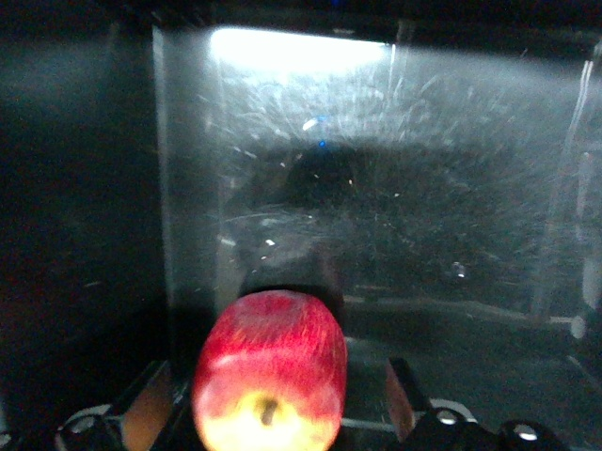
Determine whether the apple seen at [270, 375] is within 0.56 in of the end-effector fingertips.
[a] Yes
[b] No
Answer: b
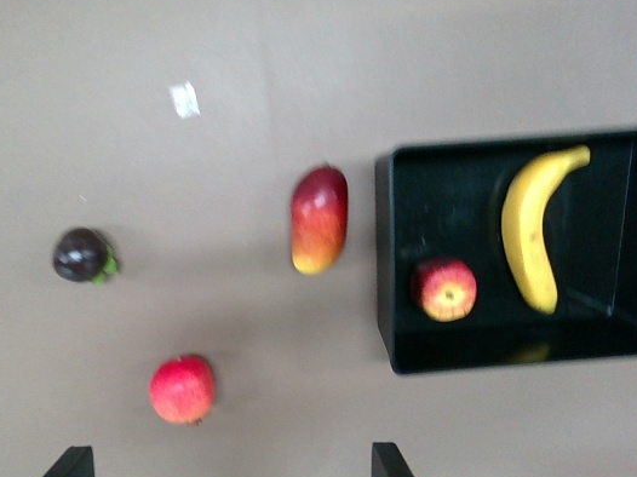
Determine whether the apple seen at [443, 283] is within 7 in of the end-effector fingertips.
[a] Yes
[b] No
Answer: b
